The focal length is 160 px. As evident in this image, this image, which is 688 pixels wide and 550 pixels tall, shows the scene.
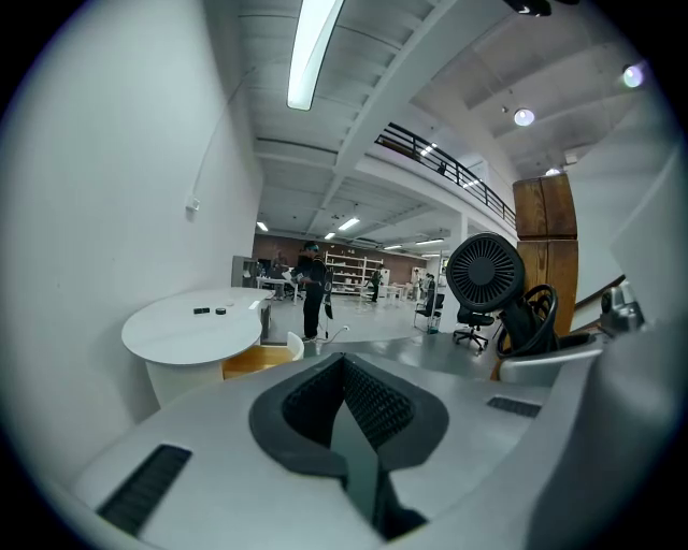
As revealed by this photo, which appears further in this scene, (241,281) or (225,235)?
(241,281)

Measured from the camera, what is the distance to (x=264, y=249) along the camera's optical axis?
16.351 feet

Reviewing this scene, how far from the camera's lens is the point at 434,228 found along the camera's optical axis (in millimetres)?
4246

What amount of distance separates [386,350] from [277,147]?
309.7cm

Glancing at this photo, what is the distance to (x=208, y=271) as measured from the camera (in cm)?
111.9

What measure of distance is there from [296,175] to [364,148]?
1536 millimetres

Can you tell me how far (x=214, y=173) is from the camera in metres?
0.915

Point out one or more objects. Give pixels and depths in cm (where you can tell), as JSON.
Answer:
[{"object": "yellow seat", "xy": [258, 360], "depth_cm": 65.9}, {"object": "hair dryer", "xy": [486, 274]}]

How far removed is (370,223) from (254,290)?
4163 mm

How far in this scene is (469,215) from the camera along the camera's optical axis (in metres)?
2.658

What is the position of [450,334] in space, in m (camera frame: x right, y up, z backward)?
(2.075, -1.127, -2.699)

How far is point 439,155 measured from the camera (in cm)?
259.5

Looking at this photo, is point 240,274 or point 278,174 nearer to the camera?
point 240,274

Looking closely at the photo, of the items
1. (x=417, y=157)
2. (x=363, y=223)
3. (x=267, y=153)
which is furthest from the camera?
(x=363, y=223)

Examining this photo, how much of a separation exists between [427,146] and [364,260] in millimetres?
3666

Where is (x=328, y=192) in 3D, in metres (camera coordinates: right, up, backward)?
(-0.291, 1.616, -2.908)

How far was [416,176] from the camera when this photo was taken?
2177 mm

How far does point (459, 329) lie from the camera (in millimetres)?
2787
